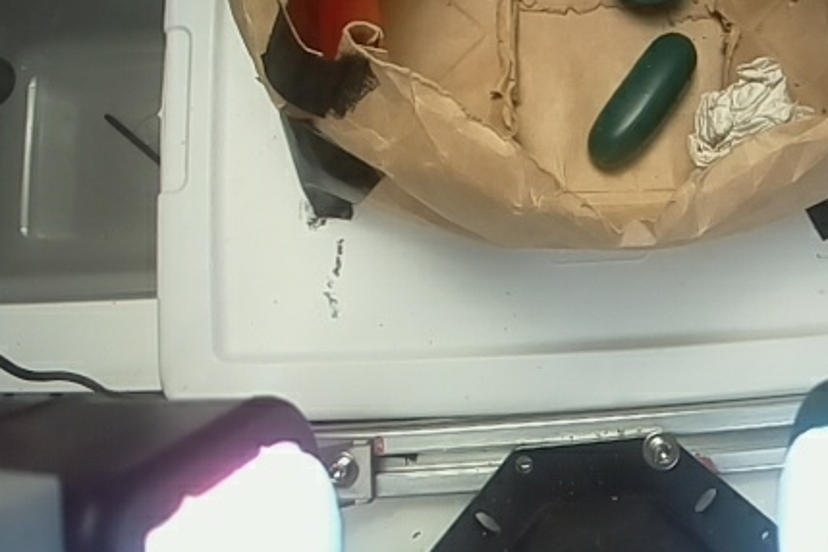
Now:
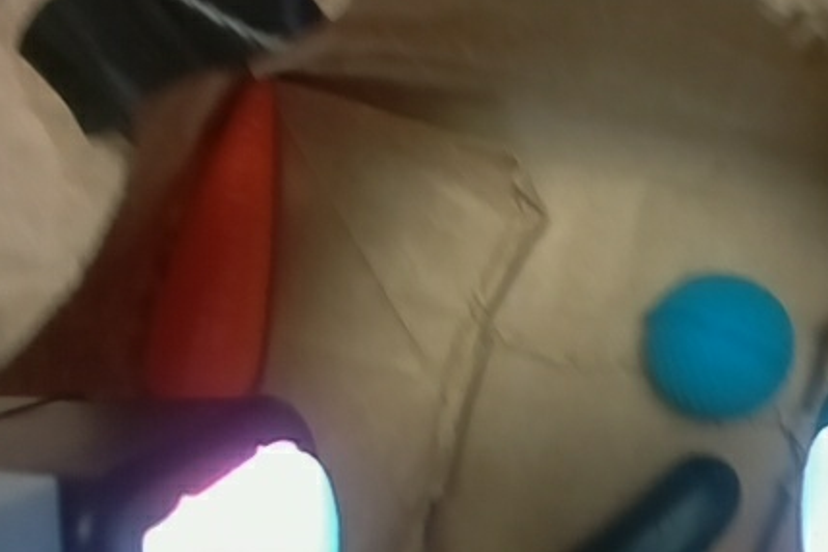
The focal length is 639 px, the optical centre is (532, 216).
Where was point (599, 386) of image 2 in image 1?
[591, 18]
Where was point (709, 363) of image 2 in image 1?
out of view
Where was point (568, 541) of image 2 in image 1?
[597, 111]
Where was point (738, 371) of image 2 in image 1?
out of view
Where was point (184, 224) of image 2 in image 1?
out of view
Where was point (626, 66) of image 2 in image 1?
out of view
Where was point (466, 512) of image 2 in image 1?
[530, 110]
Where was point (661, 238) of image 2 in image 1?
out of view
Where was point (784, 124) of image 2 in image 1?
out of view
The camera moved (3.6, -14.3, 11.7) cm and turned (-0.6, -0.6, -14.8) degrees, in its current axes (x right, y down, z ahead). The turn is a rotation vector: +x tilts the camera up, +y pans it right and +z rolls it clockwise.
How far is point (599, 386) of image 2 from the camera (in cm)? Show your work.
Match in image 1: (591, 18)
Lens distortion: small
With the camera's turn undone = (591, 18) rotated by (0.6, 0.6, 14.8) degrees = (648, 33)
Parallax in y = 33 - 386 = -353 px
Pixels from centre = 33 - 216 = -183 px
Depth = (focal length * move down - pixels from centre * move ahead) / parallax = (639 * (-14.3) - (-183) * 11.7) / (-353) = (-9137.7 - (-2141.1)) / (-353) = -6996.6 / (-353) = 19.8 cm
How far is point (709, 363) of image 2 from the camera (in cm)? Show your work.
Match in image 1: out of view, so can't triangulate
Depth by eye ≈ 16.6 cm
